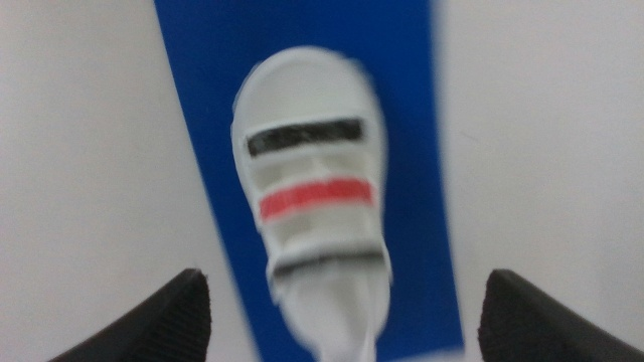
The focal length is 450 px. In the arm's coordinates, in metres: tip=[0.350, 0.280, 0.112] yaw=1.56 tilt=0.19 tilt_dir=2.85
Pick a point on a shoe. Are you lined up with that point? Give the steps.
Shoe: at (314, 215)
Where the gripper would land: (332, 238)
Gap right in the image ≈ -0.007 m
Gap up in the image ≈ 0.008 m
Image right, in the arm's axes = (cos(yaw), sin(yaw)) = (cos(1.56), sin(1.56)) = (0.011, 1.000)
Image up, in the arm's axes = (-sin(yaw), cos(yaw)) = (-1.000, 0.011)
Move = gap right * image right + gap up * image up = -0.007 * (0.011, 1.000) + 0.008 * (-1.000, 0.011) = (-0.008, -0.007) m
Target = tip + move = (0.350, 0.280) + (-0.008, -0.007) = (0.342, 0.273) m
Distance to move = sqrt((-0.008)^2 + (-0.007)^2) = 0.011 m
Lined up (within 0.02 m)? 0.011 < 0.02, so yes
